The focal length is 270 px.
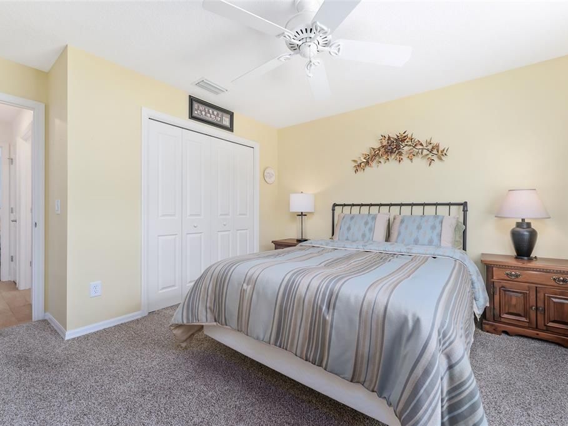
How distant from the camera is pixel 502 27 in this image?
1920mm

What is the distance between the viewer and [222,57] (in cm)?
243

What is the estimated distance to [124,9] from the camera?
1.89m

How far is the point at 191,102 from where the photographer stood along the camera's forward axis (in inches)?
126

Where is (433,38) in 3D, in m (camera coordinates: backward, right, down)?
(-2.04, 1.19, -1.38)

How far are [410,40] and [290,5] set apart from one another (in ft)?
3.32

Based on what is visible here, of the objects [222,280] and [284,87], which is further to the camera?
[284,87]

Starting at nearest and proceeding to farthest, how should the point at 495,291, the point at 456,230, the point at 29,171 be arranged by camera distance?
the point at 495,291 < the point at 456,230 < the point at 29,171

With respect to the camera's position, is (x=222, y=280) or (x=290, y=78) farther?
(x=290, y=78)

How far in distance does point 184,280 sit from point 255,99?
2348 millimetres

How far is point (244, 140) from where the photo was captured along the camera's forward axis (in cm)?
386

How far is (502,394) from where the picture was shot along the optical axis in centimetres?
145

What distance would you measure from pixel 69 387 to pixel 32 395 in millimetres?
169

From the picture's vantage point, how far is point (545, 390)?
4.84 ft

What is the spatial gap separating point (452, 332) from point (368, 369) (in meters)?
0.37

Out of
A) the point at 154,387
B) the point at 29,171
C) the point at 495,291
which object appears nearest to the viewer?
the point at 154,387

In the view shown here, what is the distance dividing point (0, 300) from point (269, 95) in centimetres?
397

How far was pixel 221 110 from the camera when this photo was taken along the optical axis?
11.6 ft

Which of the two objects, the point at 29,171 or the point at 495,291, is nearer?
the point at 495,291

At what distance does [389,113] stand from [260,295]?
9.21 feet

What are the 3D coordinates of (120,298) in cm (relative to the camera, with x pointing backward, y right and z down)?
(-258, -154, 81)

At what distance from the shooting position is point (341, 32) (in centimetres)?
202

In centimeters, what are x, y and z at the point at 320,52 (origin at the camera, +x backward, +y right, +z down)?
(-188, 26, -114)
